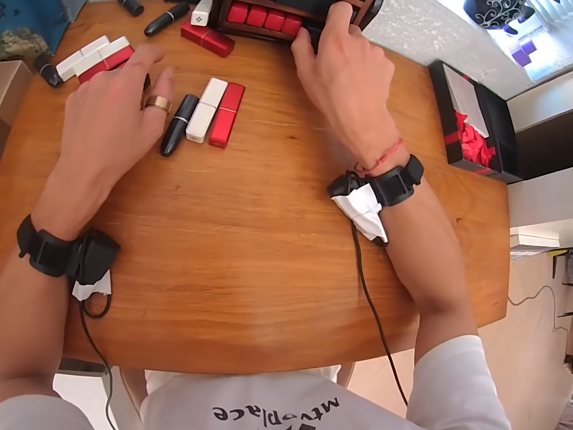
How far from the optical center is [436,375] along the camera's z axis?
218 mm

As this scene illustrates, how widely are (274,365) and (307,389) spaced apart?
0.051 m

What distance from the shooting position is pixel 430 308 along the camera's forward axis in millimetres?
289

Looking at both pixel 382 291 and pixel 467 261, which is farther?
pixel 467 261

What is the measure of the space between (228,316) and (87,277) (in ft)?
0.492

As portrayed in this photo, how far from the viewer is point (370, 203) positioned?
0.290 metres

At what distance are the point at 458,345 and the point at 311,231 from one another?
8.29 inches

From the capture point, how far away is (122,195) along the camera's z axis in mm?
257

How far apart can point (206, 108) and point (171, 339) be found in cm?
24.7

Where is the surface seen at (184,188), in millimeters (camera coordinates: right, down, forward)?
(-107, -28, 279)

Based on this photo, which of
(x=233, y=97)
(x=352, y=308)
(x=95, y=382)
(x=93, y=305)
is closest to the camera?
(x=93, y=305)

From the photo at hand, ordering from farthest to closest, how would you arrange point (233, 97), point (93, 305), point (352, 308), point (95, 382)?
point (95, 382)
point (352, 308)
point (233, 97)
point (93, 305)

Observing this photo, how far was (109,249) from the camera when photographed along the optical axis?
0.214 metres

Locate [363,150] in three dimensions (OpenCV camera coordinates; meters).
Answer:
(0.075, -0.063, 0.262)

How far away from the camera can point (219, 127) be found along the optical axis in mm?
276

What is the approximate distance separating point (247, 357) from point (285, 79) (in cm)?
33.8

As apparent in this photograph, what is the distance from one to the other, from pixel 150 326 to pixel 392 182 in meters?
0.287

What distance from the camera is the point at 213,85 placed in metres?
0.281

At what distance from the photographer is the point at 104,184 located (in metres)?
0.195

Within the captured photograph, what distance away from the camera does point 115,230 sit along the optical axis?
9.88 inches

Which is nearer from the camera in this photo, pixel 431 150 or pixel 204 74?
pixel 204 74

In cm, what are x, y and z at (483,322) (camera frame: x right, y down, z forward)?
(39.0, 20.9, 42.0)

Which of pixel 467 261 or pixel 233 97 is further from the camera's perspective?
pixel 467 261
